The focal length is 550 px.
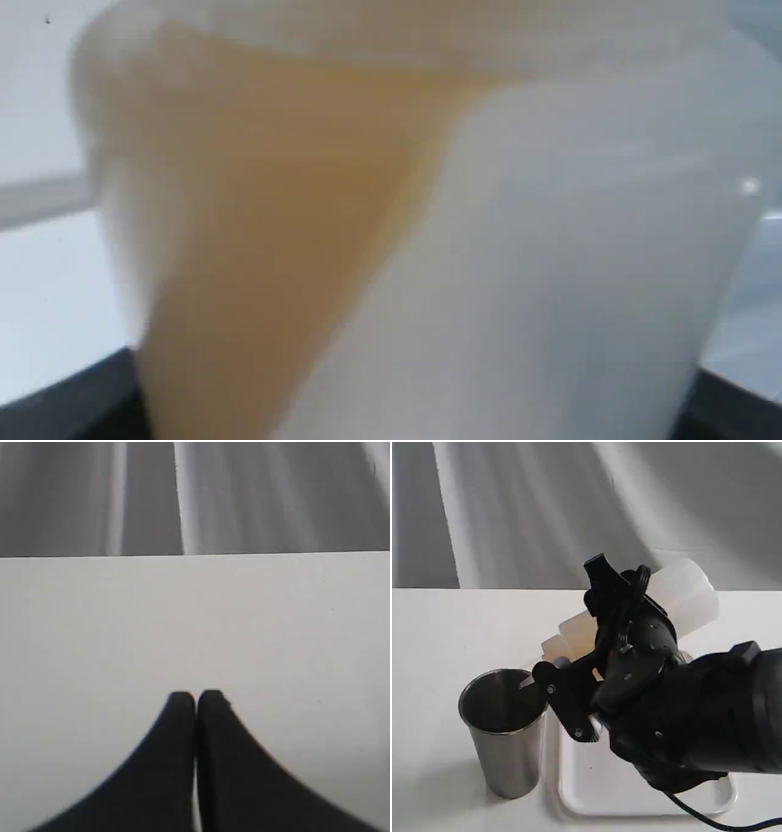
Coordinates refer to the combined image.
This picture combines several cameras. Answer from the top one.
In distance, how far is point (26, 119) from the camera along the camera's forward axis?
23.9cm

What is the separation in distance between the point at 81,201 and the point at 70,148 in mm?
46

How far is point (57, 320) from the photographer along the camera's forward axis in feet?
1.183

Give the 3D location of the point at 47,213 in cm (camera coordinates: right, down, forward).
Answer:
(-18.0, 0.4, 28.8)

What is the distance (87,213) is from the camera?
1.034 feet

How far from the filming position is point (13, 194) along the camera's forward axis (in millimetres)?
259

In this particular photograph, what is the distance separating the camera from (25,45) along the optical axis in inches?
8.45

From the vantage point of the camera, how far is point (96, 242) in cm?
34.1

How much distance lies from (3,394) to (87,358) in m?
0.069

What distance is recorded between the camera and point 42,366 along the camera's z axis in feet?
1.256

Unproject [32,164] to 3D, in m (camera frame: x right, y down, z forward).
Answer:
(-0.168, -0.020, 0.258)

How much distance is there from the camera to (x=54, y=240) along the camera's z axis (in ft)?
1.008
